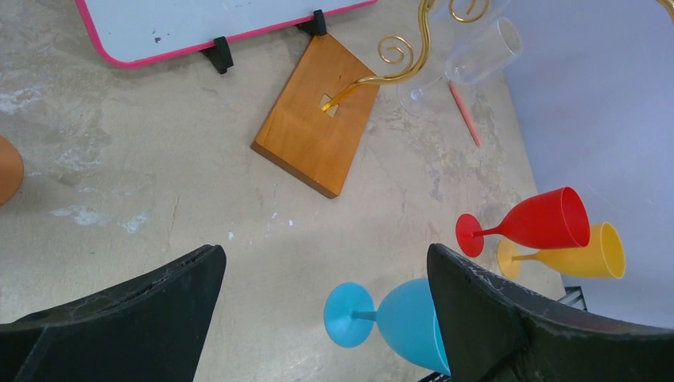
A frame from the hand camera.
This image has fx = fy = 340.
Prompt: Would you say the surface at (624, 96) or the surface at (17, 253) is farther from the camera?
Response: surface at (624, 96)

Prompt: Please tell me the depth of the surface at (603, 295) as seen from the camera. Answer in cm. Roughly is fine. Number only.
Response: 72

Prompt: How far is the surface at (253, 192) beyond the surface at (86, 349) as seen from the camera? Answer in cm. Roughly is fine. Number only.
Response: 31

